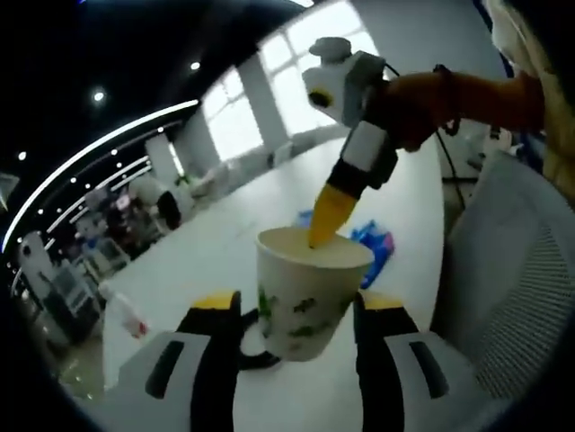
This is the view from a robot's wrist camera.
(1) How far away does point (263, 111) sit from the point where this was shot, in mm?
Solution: 2958 millimetres
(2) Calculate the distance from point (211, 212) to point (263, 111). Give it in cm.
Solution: 262.7 centimetres
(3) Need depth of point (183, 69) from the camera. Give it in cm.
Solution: 243.2 centimetres
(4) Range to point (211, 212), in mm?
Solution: 989 millimetres
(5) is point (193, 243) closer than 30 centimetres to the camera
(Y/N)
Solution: N
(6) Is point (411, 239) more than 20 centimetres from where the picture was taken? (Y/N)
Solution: Y
